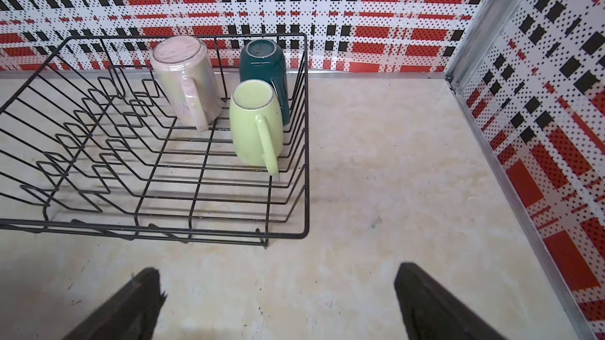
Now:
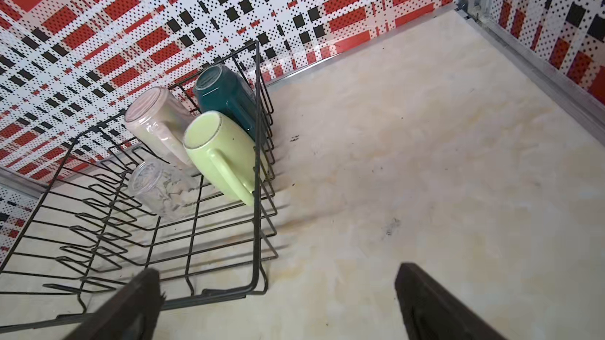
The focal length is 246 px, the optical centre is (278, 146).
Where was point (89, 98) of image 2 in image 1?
[89, 1]
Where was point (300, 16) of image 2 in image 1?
[334, 26]
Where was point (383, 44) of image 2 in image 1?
[389, 81]
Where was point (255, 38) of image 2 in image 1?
[288, 25]
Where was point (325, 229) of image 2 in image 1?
[323, 210]
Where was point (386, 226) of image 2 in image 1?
[372, 221]
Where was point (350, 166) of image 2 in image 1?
[350, 168]
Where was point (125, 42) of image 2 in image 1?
out of view
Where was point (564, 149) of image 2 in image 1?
[491, 203]
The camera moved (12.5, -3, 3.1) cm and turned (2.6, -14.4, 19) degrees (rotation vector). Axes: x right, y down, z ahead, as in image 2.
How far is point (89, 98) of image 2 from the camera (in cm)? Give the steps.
Same point in image 1: (89, 1)
Lens distortion: small, but non-square pixels can throw off triangulation
Depth: about 57.7 cm
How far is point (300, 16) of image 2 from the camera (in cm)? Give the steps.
Same point in image 1: (334, 26)
Lens distortion: small, but non-square pixels can throw off triangulation
Depth: about 47.2 cm
